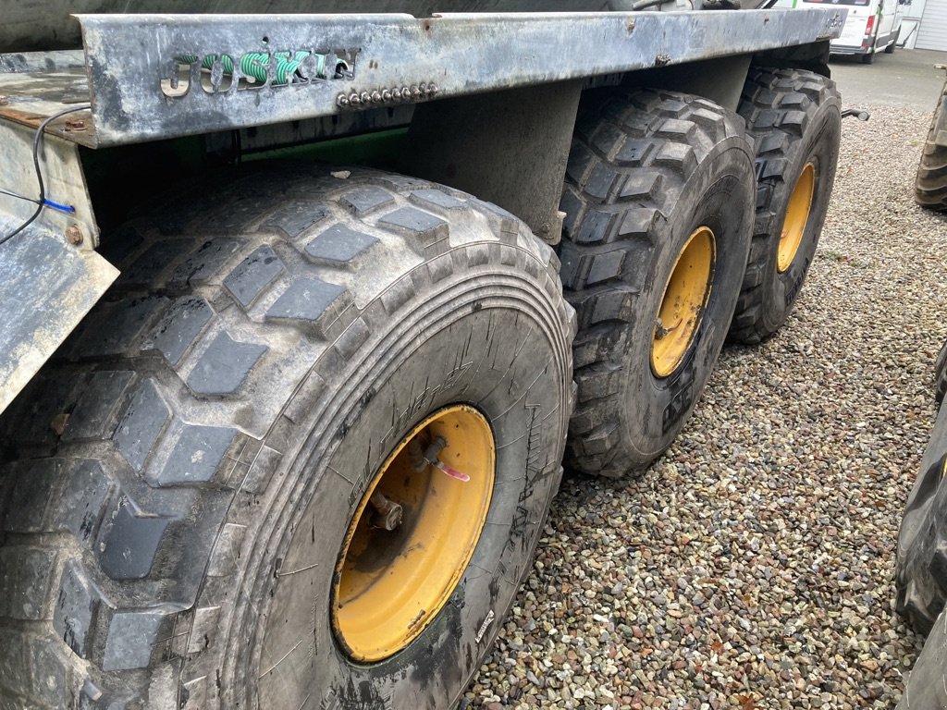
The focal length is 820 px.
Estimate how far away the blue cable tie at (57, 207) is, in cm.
99.4
